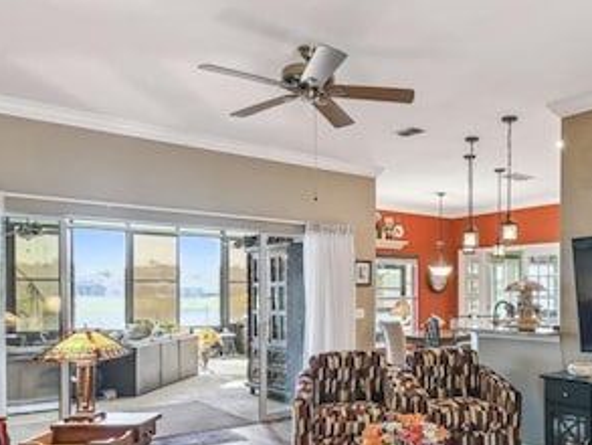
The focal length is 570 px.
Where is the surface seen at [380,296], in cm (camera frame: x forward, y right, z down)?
(1004, 156, 134)

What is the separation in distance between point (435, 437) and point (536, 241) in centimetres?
754

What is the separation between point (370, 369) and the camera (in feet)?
15.5

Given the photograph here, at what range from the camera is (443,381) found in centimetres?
456

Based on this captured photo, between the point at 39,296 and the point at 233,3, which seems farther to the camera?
the point at 39,296

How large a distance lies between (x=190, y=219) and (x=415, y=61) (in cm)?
303

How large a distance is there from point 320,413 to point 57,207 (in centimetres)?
286

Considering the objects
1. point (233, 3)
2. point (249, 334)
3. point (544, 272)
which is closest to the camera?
point (233, 3)

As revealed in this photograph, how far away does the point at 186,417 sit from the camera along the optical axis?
660cm

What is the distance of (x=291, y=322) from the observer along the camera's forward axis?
676 centimetres

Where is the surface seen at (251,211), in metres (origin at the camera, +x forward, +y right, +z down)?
(6.16, -0.41, -0.09)

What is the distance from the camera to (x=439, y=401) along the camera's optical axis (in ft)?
14.0

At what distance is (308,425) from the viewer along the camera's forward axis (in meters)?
4.10

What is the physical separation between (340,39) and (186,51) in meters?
1.01

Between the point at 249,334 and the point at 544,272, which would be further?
the point at 544,272

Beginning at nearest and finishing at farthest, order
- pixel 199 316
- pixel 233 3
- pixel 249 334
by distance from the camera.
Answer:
pixel 233 3
pixel 249 334
pixel 199 316

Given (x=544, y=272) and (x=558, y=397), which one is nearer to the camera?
(x=558, y=397)

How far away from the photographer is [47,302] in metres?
8.51

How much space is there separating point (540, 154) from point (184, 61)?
12.7 feet

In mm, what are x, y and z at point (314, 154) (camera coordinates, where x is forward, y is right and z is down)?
(6404, 250, -711)

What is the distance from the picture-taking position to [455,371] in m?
4.58

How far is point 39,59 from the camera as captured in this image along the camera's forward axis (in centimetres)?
425

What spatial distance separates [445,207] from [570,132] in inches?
216
